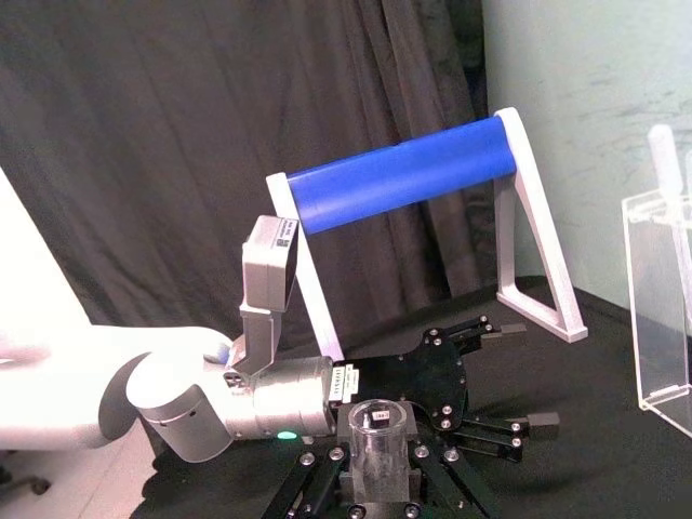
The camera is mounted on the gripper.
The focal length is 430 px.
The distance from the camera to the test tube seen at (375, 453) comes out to 5 inches.
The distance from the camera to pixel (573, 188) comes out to 39 inches.
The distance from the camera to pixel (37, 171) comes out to 46 inches.
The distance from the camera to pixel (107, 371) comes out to 13 inches.
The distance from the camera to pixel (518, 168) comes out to 19 inches.
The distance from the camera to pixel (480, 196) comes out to 31 inches.
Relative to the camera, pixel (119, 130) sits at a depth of 44 inches.
